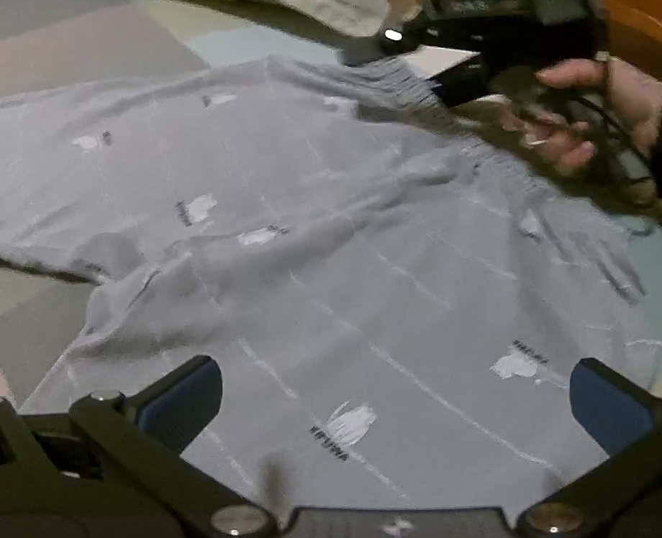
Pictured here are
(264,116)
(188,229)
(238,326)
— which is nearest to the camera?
(238,326)

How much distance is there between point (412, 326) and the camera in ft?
0.84

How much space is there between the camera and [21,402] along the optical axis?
202mm

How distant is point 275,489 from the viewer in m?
0.19

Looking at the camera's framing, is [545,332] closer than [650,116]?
Yes

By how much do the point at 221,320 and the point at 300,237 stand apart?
6.5cm

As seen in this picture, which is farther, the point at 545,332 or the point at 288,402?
the point at 545,332

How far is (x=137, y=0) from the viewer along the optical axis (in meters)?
0.53

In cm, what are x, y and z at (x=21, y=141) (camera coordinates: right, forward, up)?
(-22.3, 32.9, 8.5)

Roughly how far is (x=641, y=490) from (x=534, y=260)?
0.809 feet

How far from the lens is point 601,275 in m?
0.29

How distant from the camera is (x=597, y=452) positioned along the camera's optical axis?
0.21 meters

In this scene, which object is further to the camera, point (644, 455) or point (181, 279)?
point (181, 279)

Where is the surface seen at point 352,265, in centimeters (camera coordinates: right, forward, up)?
(1.1, 27.7, 0.2)

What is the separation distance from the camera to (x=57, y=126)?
1.131 feet

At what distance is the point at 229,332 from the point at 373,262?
0.09 m

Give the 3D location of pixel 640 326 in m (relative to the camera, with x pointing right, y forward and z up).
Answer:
(0.174, 0.268, -0.035)

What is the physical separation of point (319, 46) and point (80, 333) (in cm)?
37.6

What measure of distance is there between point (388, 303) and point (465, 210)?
86 mm

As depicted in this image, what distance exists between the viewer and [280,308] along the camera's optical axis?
25.3cm

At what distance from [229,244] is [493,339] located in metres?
0.14

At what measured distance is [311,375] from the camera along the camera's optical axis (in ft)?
0.76

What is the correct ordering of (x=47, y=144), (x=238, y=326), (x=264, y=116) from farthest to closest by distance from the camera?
(x=264, y=116) > (x=47, y=144) > (x=238, y=326)
